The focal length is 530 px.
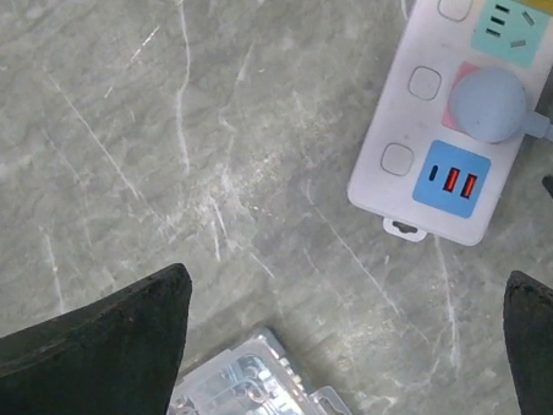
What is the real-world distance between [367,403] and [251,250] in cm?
12.2

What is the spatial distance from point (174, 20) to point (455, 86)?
0.160 metres

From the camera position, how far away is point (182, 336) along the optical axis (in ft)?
0.493

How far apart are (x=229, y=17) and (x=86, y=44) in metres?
0.082

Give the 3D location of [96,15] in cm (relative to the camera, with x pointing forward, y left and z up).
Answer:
(31.5, 9.8, 10.6)

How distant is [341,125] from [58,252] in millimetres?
186

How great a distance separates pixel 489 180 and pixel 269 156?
0.126 meters

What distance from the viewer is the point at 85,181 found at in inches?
13.04

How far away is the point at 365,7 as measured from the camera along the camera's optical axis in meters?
0.292

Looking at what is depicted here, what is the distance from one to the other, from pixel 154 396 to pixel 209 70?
0.219 metres

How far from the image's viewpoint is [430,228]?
273 mm

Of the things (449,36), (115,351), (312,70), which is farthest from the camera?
(312,70)

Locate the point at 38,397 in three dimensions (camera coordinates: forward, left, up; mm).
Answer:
(87, 36, -29)

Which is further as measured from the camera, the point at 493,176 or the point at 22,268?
the point at 22,268

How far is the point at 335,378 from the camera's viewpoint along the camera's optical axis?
33.0cm

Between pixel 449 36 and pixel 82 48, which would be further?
pixel 82 48

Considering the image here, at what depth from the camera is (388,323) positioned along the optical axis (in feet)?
1.048

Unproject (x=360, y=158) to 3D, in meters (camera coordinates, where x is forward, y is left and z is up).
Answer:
(0.276, -0.045, 0.026)

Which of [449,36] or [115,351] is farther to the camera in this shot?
[449,36]

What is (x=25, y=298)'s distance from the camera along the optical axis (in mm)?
349

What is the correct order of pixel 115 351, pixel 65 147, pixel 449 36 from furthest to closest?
1. pixel 65 147
2. pixel 449 36
3. pixel 115 351

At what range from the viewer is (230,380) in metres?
0.296

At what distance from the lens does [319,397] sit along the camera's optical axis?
297 mm
